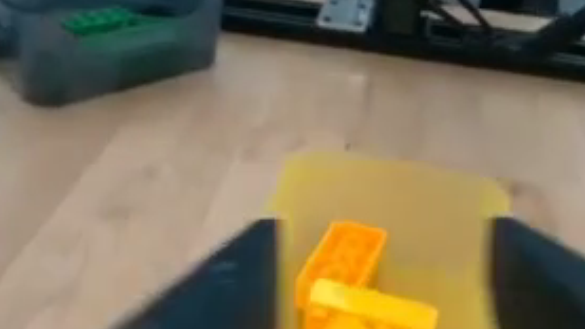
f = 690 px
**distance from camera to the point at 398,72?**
The depth is 64.9 centimetres.

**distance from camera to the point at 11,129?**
The depth is 51.3 centimetres.

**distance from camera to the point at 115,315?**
The depth is 36.8 centimetres.

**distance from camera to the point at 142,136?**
The depth is 52.0 centimetres.

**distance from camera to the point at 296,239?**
The depth is 41.4 centimetres.

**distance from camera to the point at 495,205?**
The depth is 38.0 centimetres.

